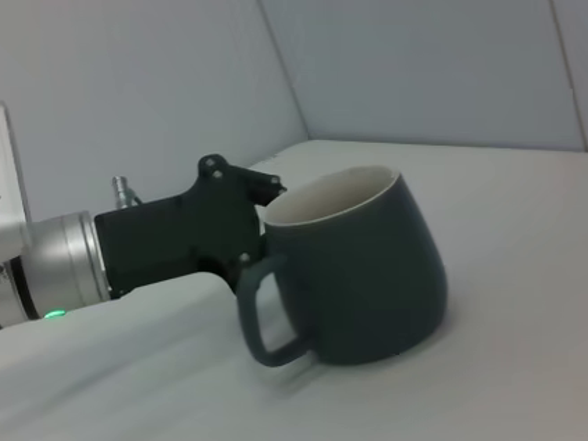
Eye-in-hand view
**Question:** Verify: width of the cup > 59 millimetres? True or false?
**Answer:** True.

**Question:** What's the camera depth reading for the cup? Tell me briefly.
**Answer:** Close to 433 millimetres.

